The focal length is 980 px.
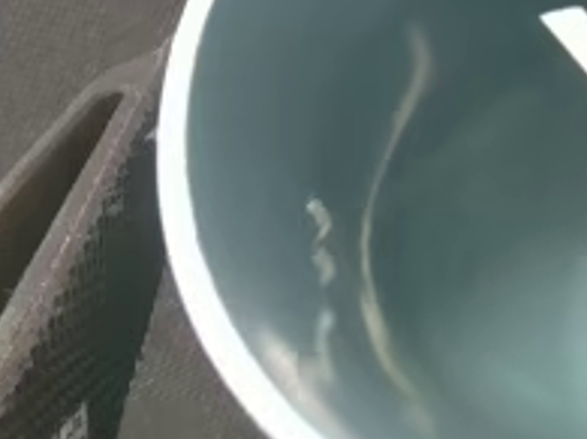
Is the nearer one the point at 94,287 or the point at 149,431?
the point at 94,287

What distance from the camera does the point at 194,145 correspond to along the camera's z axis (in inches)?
3.60

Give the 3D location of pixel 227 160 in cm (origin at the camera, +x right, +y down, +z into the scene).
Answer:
(-0.6, -0.6, 9.7)

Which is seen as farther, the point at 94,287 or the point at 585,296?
the point at 585,296

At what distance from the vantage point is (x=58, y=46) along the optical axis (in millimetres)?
212

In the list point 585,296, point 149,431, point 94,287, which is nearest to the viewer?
point 94,287

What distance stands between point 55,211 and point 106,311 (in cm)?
1.4

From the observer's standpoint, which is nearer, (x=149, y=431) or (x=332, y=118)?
(x=332, y=118)

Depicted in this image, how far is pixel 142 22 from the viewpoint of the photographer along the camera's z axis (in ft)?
0.677

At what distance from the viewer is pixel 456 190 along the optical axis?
129mm

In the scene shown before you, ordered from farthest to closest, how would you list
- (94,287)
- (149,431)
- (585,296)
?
1. (149,431)
2. (585,296)
3. (94,287)

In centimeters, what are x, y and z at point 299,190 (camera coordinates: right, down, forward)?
(0.1, -0.3, 11.1)

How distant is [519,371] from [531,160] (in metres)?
0.028

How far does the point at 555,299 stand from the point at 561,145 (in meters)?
0.021

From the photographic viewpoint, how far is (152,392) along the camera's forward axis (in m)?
0.188

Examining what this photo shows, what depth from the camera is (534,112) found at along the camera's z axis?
0.129 meters

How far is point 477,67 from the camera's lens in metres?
0.126

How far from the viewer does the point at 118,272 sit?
10.7 centimetres

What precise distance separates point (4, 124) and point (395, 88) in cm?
11.4

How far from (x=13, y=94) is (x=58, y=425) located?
130 mm

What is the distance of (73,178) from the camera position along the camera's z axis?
0.112 metres

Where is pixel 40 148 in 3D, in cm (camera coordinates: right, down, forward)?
(-2.7, -0.8, 11.3)

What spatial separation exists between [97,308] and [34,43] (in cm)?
12.5
